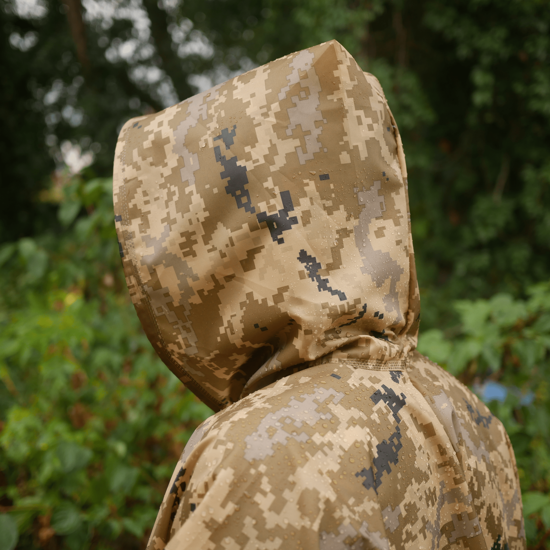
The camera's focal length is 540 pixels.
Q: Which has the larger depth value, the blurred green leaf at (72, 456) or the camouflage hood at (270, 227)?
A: the blurred green leaf
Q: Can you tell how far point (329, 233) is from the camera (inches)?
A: approximately 22.4 inches
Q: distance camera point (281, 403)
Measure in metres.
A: approximately 0.519 metres
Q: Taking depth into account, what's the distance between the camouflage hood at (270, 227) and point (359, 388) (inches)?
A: approximately 7.3 inches
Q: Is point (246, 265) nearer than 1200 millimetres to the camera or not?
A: yep
